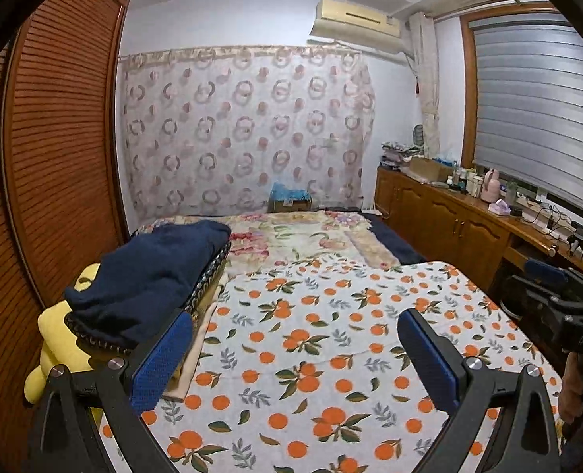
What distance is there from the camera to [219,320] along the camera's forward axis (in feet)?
1.08

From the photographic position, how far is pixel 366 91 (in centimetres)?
191.5

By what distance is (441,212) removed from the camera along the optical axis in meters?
1.53

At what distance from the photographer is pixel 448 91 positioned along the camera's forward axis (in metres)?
1.60

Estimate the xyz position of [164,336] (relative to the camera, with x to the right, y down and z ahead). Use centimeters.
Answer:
(-5.0, 3.9, 8.2)

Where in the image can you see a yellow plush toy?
[59,342]

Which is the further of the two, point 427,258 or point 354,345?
point 427,258

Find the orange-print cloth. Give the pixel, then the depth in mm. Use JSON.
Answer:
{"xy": [321, 358], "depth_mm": 277}

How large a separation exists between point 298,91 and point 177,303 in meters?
2.04

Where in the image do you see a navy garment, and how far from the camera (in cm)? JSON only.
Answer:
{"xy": [150, 275], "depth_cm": 26.6}

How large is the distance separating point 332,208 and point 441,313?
75.78 inches

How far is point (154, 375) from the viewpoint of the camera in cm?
6.7

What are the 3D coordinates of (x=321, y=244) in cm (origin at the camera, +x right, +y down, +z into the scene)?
(14.1, 3.6, 116.1)

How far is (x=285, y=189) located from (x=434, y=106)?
1.62 metres

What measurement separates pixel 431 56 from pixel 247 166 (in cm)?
202.3

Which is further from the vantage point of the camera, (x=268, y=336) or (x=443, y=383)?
(x=268, y=336)

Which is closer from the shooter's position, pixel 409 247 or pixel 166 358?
pixel 166 358

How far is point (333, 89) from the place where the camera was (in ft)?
6.10

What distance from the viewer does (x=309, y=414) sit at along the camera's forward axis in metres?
0.20

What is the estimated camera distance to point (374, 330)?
0.32 meters

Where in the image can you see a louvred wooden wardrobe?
(55, 136)
